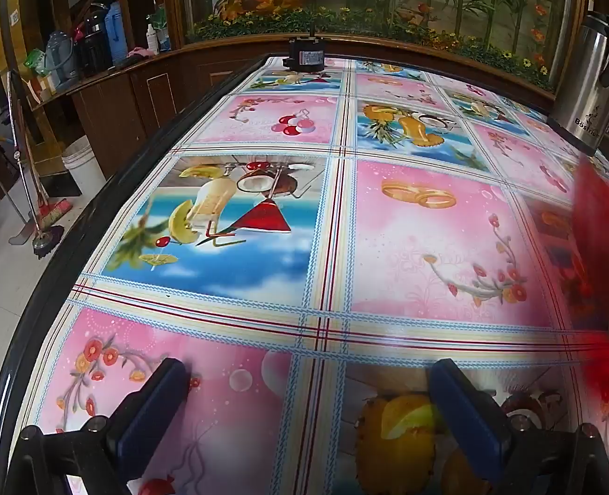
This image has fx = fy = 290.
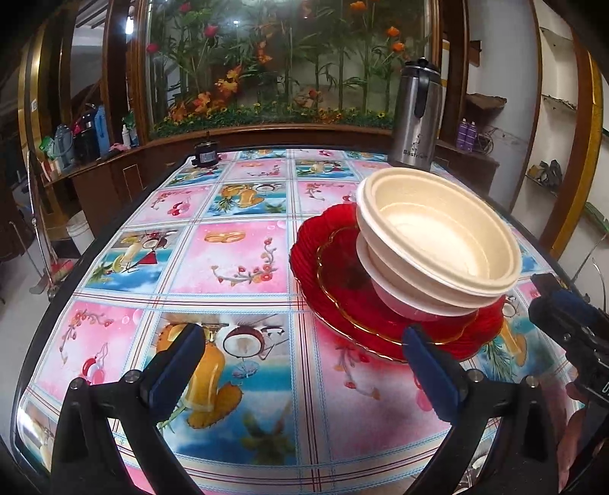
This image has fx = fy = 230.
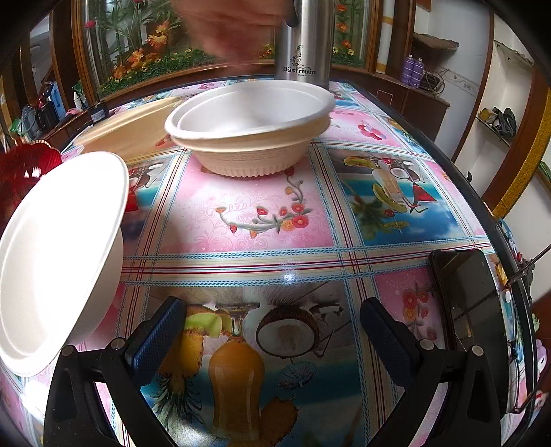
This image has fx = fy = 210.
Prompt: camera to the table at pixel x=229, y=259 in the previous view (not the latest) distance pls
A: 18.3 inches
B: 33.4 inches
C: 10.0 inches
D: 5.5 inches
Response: C

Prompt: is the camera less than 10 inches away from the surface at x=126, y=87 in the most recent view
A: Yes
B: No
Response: B

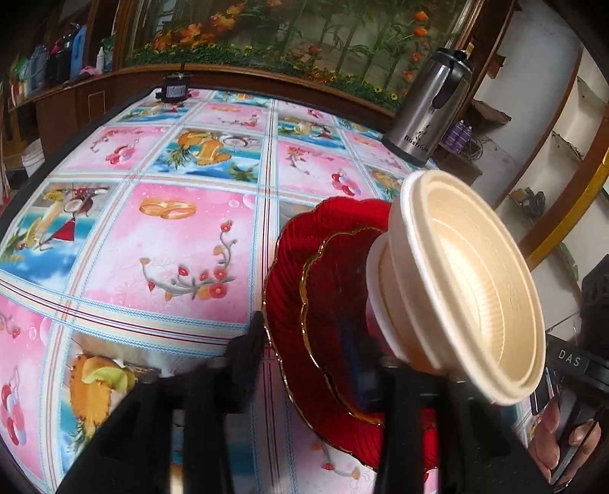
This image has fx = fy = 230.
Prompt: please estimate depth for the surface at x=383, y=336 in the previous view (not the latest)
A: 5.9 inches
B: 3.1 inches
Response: B

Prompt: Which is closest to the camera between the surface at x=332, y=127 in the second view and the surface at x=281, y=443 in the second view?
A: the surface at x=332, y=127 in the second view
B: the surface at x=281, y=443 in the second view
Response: B

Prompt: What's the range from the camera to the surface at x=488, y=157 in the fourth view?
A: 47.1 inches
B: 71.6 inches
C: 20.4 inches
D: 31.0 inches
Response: A

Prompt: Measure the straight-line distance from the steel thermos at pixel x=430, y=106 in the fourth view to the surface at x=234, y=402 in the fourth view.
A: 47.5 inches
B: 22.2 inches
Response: B

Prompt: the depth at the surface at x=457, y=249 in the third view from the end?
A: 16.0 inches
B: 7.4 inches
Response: B

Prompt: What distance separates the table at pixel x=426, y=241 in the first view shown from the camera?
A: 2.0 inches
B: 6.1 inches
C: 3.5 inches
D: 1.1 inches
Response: B

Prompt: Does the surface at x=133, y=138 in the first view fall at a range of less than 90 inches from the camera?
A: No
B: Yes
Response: B

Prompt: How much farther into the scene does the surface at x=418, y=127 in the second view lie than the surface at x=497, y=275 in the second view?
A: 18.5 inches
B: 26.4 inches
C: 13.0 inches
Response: C

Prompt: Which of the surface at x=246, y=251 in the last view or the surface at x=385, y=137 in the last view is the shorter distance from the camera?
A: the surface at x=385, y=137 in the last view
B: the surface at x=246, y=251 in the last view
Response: B

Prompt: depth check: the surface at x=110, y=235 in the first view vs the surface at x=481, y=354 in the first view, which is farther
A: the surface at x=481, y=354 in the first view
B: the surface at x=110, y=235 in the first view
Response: B

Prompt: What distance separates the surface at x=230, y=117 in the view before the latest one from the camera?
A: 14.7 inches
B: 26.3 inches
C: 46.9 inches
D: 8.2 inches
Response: D

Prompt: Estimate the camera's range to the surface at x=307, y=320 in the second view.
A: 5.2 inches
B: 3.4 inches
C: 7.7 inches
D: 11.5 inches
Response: C

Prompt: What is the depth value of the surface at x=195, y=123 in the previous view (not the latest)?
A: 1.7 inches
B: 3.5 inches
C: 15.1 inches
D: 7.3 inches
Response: D

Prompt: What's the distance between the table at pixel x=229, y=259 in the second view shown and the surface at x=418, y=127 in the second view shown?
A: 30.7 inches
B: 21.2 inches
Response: B

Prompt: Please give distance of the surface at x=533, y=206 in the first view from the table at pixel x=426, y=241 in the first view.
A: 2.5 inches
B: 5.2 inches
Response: B

